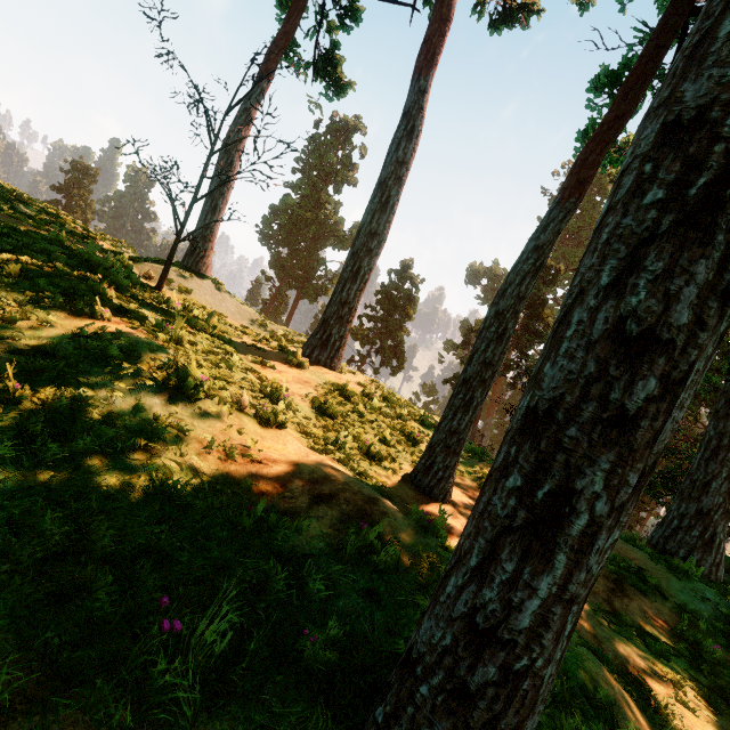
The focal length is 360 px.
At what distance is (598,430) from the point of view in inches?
59.8

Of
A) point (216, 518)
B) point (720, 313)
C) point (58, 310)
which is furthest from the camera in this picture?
point (58, 310)

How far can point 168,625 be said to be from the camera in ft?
6.96

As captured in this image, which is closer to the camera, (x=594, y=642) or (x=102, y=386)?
(x=102, y=386)

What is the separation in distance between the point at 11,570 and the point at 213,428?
2322mm

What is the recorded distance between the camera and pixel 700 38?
66.1 inches

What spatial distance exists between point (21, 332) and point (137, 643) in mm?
4267

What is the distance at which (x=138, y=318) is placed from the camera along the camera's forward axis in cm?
632

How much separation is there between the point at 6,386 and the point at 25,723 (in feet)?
9.72

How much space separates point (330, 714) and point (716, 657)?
7.68 metres

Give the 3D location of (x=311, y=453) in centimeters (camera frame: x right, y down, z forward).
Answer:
(-73, 122, 505)

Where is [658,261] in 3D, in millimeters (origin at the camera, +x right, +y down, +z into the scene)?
(1209, -425, 1502)

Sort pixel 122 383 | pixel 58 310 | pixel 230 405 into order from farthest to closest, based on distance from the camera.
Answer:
pixel 58 310
pixel 230 405
pixel 122 383

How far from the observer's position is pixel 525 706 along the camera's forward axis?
161 centimetres

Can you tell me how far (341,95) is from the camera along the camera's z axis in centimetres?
1814

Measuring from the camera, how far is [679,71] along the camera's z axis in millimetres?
1724

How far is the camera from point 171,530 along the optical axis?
301 cm

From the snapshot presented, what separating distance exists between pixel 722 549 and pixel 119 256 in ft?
63.7

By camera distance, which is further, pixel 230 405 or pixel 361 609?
pixel 230 405

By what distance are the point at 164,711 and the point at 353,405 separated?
315 inches

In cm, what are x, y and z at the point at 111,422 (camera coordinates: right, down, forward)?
(-259, 59, 373)

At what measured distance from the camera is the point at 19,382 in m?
3.59

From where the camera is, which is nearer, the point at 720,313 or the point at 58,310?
the point at 720,313
